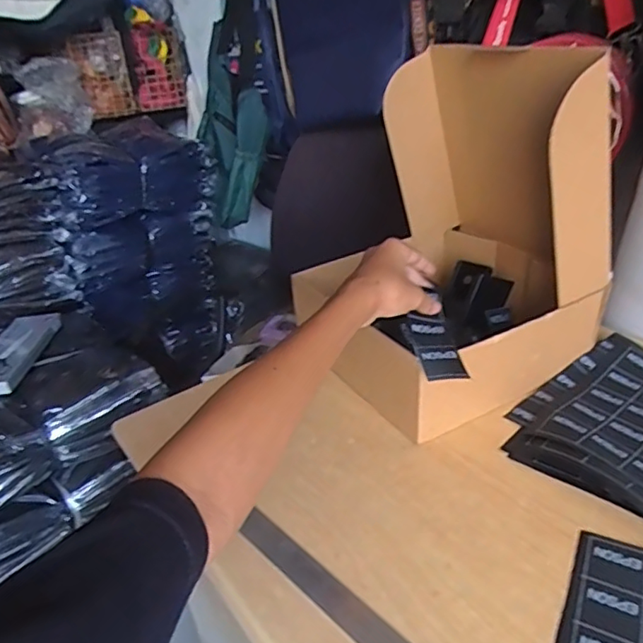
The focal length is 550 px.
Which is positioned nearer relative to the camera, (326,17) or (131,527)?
(131,527)

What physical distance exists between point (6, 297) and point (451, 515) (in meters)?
1.123

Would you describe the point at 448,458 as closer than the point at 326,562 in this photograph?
No

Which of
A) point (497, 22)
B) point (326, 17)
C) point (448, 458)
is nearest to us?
point (448, 458)

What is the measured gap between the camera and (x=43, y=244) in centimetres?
124.4

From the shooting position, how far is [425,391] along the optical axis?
528 millimetres

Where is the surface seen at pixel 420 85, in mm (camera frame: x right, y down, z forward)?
(122, -290, 677)

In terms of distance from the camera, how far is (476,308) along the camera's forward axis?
686 mm

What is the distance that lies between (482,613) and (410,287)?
26.5 centimetres

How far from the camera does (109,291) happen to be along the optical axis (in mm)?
1364

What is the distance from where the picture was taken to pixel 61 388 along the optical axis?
960mm

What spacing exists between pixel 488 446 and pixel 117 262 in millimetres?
1094

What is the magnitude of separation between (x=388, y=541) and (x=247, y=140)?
107.4 centimetres

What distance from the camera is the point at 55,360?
1.086 metres

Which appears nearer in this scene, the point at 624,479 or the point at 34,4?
the point at 624,479

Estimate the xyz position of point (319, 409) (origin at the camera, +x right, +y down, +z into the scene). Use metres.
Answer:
(-0.002, 0.098, 0.613)

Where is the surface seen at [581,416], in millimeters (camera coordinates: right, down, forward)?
(267, 97, 565)

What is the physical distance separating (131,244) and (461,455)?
1093mm

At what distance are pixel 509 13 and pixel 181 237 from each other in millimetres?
946

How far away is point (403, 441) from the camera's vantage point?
0.565 meters

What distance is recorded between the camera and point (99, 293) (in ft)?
4.417

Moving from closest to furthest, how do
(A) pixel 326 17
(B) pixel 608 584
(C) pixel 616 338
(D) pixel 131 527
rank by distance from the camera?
(D) pixel 131 527, (B) pixel 608 584, (C) pixel 616 338, (A) pixel 326 17

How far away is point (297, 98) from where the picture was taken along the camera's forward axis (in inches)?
50.35
